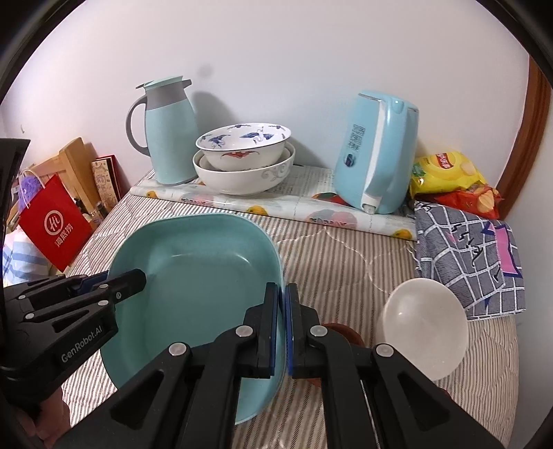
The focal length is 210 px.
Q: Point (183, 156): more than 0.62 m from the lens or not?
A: No.
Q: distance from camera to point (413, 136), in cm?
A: 26.5 cm.
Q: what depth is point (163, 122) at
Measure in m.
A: 0.333 m.
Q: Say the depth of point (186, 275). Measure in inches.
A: 6.3 in.
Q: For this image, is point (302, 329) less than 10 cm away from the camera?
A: Yes.
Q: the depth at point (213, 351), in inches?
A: 2.5 in.
